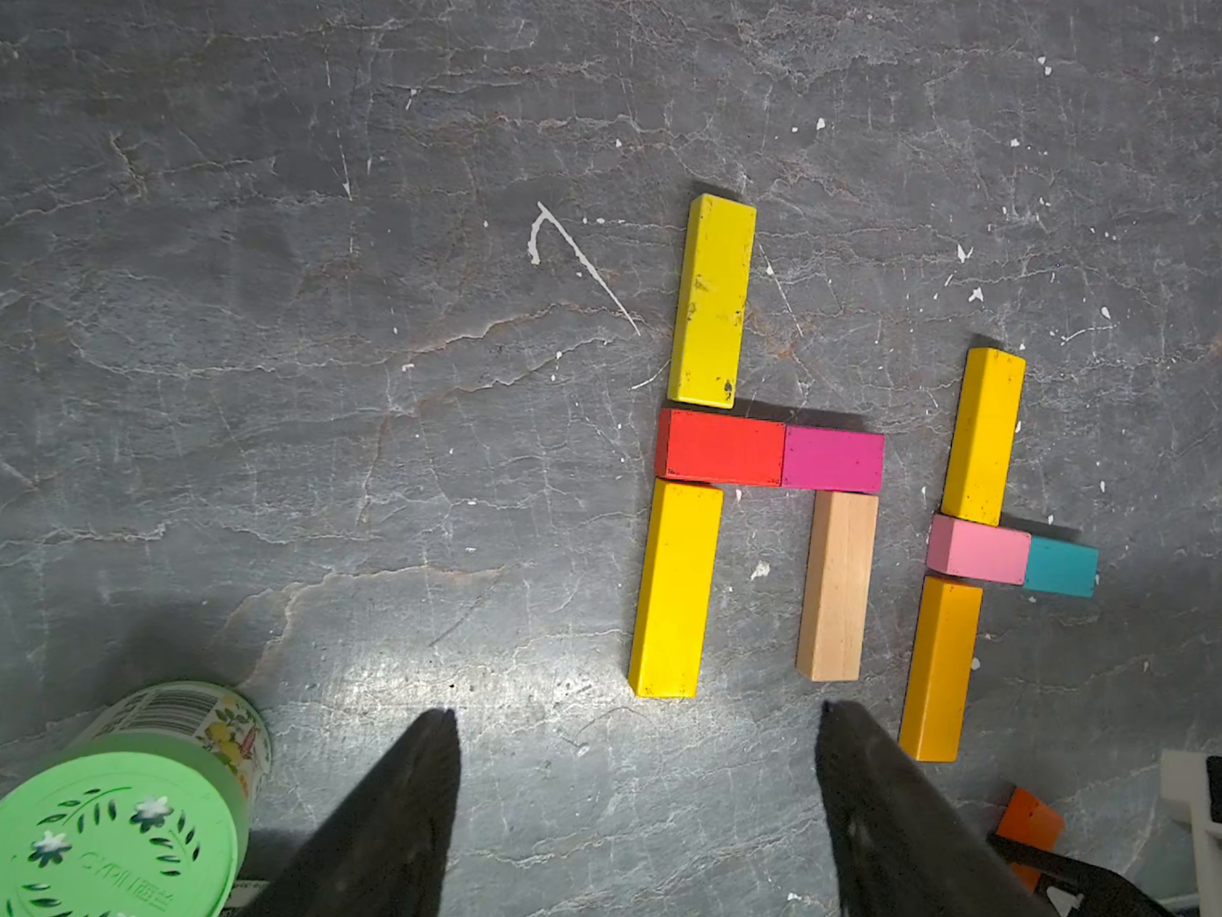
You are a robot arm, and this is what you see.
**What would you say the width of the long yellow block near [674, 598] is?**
About 3.2 cm across.

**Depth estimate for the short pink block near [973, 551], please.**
Roughly 32.4 cm from the viewpoint.

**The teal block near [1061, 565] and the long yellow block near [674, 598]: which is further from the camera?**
The teal block is deeper.

